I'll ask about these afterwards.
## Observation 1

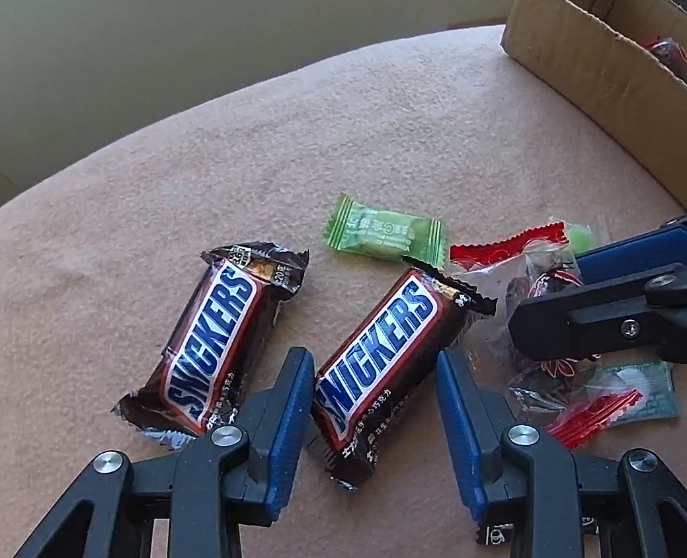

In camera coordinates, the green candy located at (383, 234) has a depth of 150 mm.
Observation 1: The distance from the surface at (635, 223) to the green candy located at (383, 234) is 126 mm.
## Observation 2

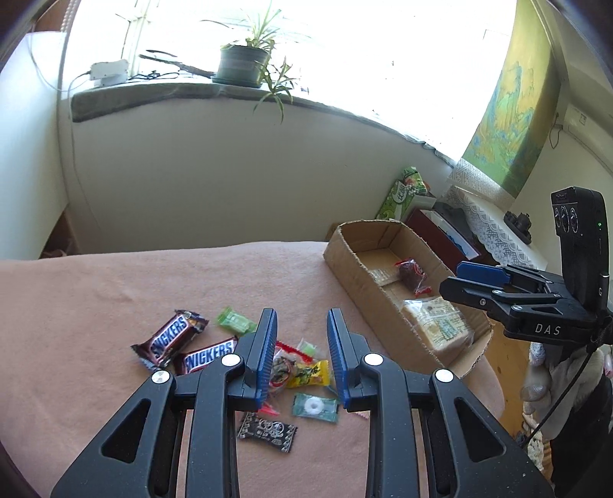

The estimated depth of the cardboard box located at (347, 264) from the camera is 302 mm.
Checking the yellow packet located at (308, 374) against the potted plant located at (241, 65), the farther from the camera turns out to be the potted plant.
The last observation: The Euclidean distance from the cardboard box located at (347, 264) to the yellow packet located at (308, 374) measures 147 mm.
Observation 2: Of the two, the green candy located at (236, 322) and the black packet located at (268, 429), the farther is the green candy.
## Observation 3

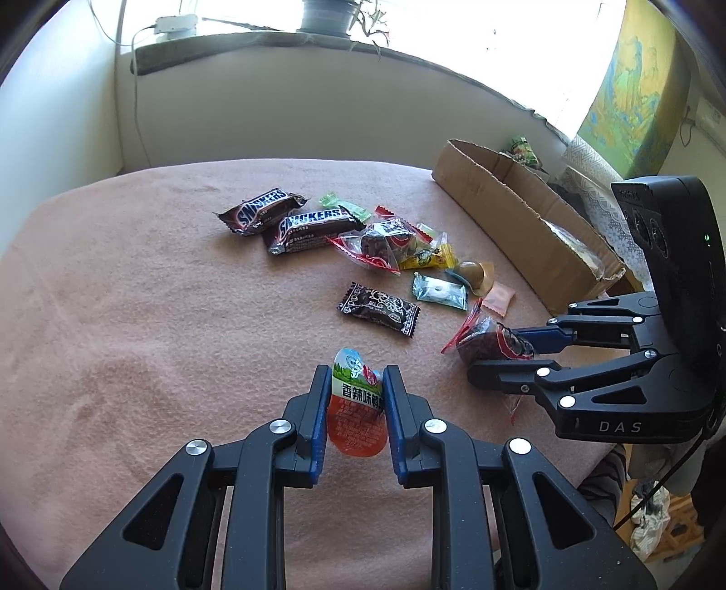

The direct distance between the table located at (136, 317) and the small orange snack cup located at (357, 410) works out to 149 mm.
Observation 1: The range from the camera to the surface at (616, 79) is 138 mm.
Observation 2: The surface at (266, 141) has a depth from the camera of 600 mm.
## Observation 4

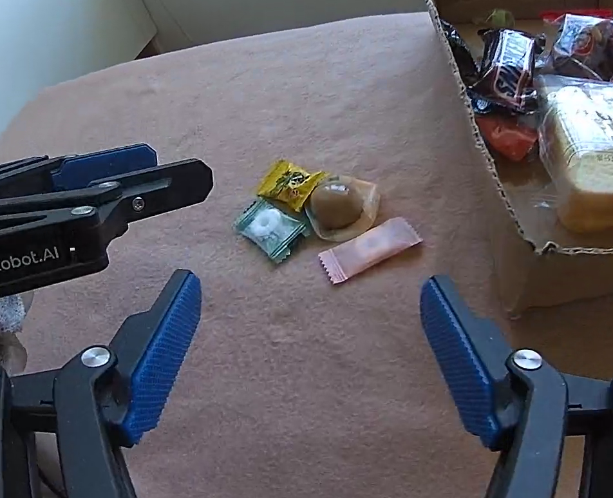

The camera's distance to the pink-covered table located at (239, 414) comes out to 171 mm.
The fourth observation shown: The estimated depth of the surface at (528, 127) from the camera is 174 mm.
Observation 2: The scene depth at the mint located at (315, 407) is 193 mm.
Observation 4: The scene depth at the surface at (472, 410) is 78 mm.
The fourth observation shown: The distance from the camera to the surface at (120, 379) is 75 mm.
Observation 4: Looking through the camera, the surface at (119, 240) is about 255 mm away.
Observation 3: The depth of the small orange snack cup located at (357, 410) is 99 mm.
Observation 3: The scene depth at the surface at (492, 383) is 143 mm.
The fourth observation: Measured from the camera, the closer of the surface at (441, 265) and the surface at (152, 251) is the surface at (441, 265).
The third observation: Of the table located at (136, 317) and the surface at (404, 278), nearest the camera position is the table located at (136, 317).
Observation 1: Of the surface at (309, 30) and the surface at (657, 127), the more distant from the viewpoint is the surface at (309, 30).
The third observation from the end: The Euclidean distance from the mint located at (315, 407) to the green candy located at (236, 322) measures 122 mm.
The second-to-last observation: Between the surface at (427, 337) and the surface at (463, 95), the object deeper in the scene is the surface at (463, 95).
